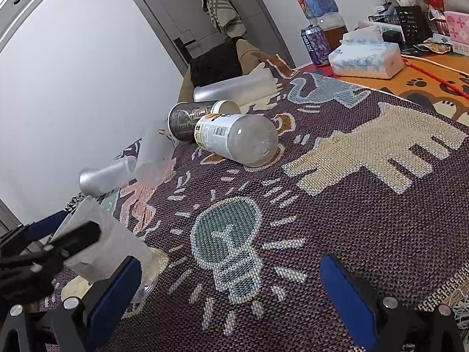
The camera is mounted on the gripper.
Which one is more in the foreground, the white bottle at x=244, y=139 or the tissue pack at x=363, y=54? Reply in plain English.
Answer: Looking at the white bottle at x=244, y=139 and the tissue pack at x=363, y=54, the camera sits closer to the white bottle.
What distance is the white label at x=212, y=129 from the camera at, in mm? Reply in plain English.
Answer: The white label at x=212, y=129 sits 294 millimetres from the camera.
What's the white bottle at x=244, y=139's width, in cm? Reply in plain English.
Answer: For the white bottle at x=244, y=139, the width is 5.7 centimetres.
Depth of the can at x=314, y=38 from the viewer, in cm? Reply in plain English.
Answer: In camera coordinates, the can at x=314, y=38 has a depth of 45.2 centimetres.
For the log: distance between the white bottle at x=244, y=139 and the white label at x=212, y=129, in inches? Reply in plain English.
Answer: A string stretched from the white bottle at x=244, y=139 to the white label at x=212, y=129 would measure 2.5 inches.
